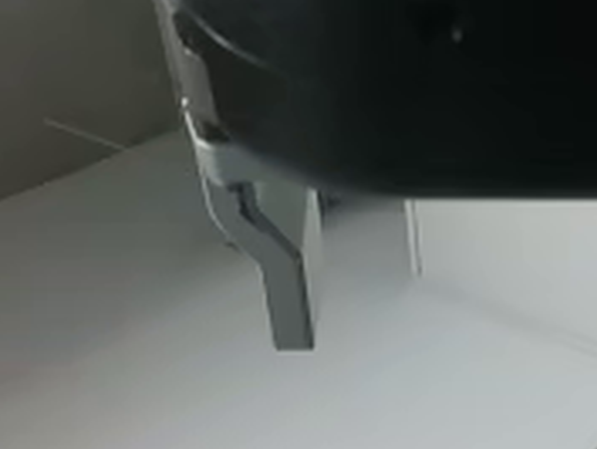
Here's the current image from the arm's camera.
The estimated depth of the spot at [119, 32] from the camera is 285 cm.
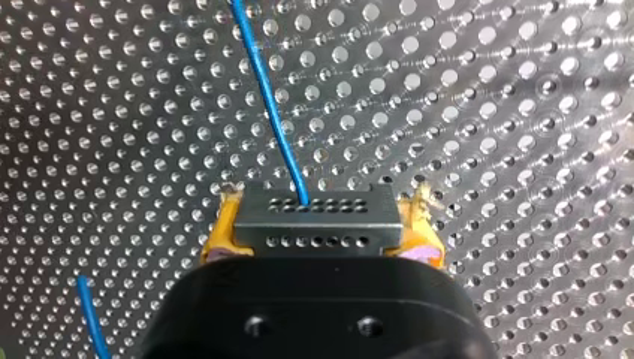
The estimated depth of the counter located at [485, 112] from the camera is 25 cm.
